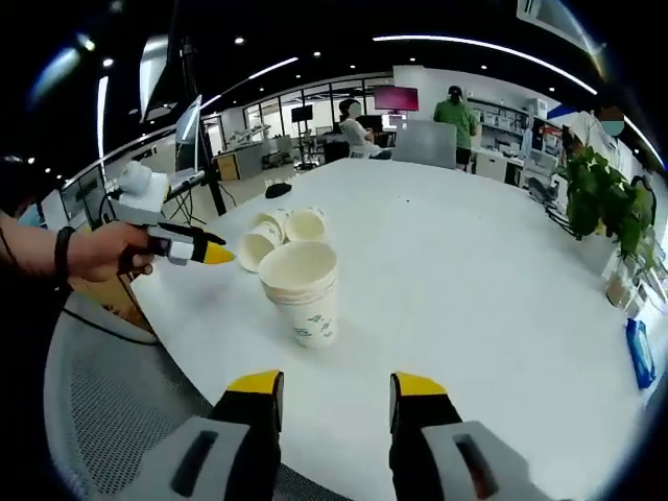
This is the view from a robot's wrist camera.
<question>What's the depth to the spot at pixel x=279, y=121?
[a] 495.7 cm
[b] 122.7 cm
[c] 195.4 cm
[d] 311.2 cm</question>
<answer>[a]</answer>
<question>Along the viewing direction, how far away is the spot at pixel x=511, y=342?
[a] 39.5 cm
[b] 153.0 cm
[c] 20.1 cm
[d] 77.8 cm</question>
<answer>[c]</answer>
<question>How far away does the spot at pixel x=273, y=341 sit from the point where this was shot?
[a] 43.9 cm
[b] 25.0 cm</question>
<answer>[b]</answer>
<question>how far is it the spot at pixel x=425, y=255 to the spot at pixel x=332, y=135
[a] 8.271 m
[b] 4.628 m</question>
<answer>[b]</answer>
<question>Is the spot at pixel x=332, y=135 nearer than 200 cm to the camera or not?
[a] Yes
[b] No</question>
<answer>[b]</answer>
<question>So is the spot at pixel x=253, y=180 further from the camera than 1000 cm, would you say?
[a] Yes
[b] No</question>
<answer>[b]</answer>
